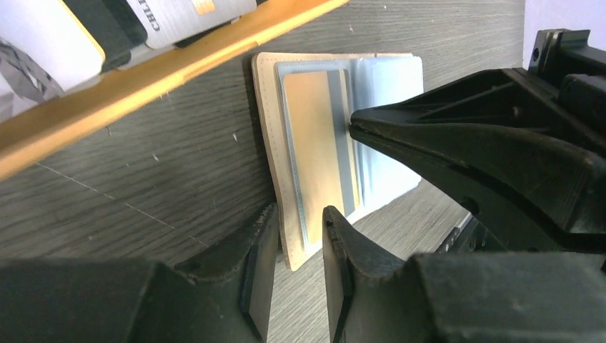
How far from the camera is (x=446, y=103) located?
16.1 centimetres

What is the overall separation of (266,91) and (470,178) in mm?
94

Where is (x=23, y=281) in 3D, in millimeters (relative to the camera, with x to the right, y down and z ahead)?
(-30, 12, 33)

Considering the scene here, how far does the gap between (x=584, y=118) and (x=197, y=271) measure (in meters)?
0.12

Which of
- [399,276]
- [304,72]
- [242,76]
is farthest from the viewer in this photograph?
[304,72]

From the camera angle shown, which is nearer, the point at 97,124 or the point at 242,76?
the point at 97,124

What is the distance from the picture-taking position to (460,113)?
145 millimetres

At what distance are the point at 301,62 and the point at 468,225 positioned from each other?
0.32 m

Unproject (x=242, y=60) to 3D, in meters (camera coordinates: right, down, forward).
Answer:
(-0.026, -0.049, 0.132)

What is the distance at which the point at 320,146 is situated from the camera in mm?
168

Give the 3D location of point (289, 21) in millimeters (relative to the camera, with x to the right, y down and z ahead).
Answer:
(-4, -46, 92)

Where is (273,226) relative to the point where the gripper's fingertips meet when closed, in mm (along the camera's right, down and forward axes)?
(-10, 5, -18)

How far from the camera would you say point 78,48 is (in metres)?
0.08

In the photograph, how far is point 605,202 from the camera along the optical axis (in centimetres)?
8.1

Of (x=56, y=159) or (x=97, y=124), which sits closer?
(x=97, y=124)

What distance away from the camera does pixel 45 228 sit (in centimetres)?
9.0

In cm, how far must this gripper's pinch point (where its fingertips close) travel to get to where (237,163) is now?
3.7

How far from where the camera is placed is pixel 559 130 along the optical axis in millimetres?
101

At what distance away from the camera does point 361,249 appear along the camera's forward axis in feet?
0.29

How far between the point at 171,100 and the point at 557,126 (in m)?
0.13

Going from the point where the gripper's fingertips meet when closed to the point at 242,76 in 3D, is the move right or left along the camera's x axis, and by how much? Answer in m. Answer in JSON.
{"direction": "left", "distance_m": 0.024}

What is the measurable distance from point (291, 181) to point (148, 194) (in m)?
0.07

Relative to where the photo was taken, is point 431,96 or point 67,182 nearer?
point 67,182

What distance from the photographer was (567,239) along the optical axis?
96 mm

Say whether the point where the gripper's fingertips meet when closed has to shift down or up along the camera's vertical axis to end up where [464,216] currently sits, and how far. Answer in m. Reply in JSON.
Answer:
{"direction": "down", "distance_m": 0.034}

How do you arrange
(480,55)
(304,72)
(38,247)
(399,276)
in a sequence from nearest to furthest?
1. (399,276)
2. (38,247)
3. (304,72)
4. (480,55)

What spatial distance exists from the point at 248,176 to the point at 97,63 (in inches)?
2.90
